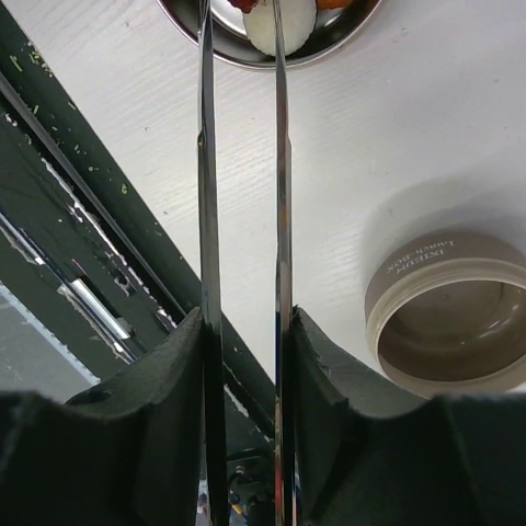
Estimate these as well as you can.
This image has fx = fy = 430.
- How far ahead, along the approach direction, is the food located at (x=296, y=26) from the gripper fingers?
- around 11.3 cm
- Gripper pointing at the food located at (x=296, y=26) with under 2.2 cm of offset from its axis?
- no
